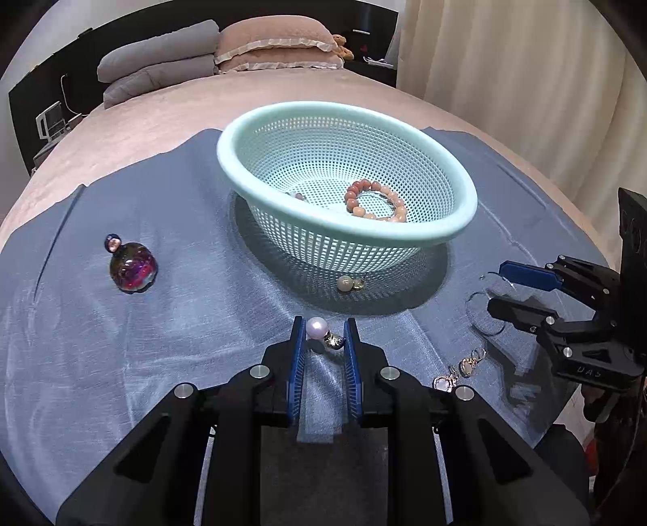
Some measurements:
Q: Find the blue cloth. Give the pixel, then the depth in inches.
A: (182,323), 5.9 inches
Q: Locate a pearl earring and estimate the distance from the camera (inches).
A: (317,327), 4.6 inches
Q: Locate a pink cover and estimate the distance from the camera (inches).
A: (161,121), 15.6 inches
